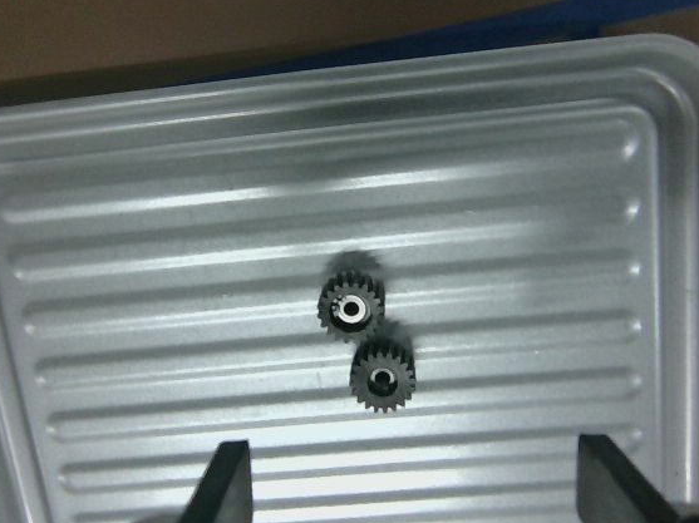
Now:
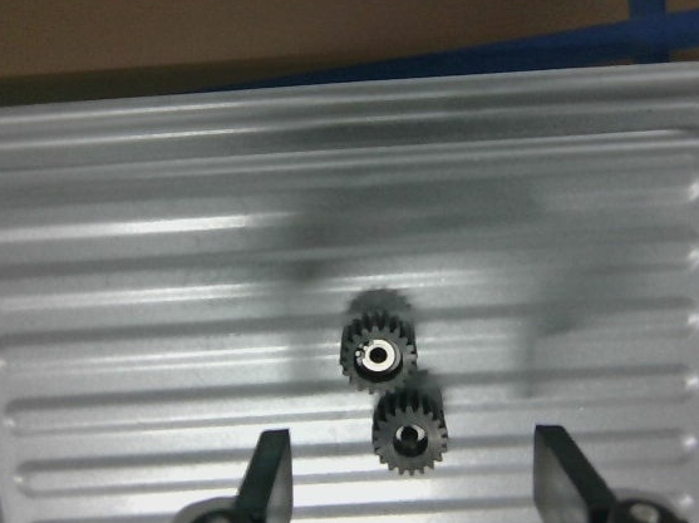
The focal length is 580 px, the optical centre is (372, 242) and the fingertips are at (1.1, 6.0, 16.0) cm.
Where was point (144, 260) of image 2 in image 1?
[146, 233]
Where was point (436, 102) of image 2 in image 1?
[393, 83]
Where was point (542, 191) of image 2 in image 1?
[490, 158]
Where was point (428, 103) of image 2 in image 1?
[386, 84]
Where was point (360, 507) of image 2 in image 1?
[345, 444]
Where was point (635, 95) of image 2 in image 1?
[569, 70]
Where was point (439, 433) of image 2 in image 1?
[407, 374]
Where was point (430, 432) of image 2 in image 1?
[399, 374]
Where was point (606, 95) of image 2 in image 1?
[543, 71]
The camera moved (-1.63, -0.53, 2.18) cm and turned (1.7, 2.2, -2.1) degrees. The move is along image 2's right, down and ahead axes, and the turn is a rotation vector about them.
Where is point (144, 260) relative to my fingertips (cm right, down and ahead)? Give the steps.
Same point in image 1: (146, 233)
Lens distortion: small
Corrected for the turn = (146, 233) rotated by (-1.7, -2.2, 2.1) degrees = (120, 241)
Shift in x = 120 - 144 = -24 px
Pixels from centre = 120 - 372 = -252 px
Depth = (focal length * move right - pixels from centre * move ahead) / shift = (580 * (-1.63) - (-252) * 2.18) / (-24) = (-945.4 - (-549.36)) / (-24) = -396.04 / (-24) = 16.5 cm
Right of the camera = (x - centre x) * depth / focal length = (144 - 372) * 16.5 / 580 = -6.5 cm
Down from the camera = (y - centre y) * depth / focal length = (260 - 242) * 16.5 / 580 = 0.5 cm
From the fingertips = (right, down, depth) - fingertips = (-6.5, 0.5, 16.5) - (1.1, 6.0, 16.0) = (-7.6, -5.5, 0.5) cm
Would closing now pinch that exact spot? no
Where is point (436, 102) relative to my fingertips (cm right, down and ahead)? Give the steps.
Same point in image 1: (393, 83)
Lens distortion: small
Corrected for the turn = (393, 83) rotated by (-1.7, -2.2, 2.1) degrees = (376, 102)
Shift in x = 376 - 436 = -60 px
Pixels from centre = 376 - 372 = 4 px
Depth = (focal length * move right - pixels from centre * move ahead) / shift = (580 * (-1.63) - 4 * 2.18) / (-60) = (-945.4 - 8.72) / (-60) = -954.12 / (-60) = 15.9 cm
Right of the camera = (x - centre x) * depth / focal length = (436 - 372) * 15.9 / 580 = 1.8 cm
Down from the camera = (y - centre y) * depth / focal length = (102 - 242) * 15.9 / 580 = -3.8 cm
From the fingertips = (right, down, depth) - fingertips = (1.8, -3.8, 15.9) - (1.1, 6.0, 16.0) = (0.7, -9.8, -0.1) cm
Would closing now pinch that exact spot? no
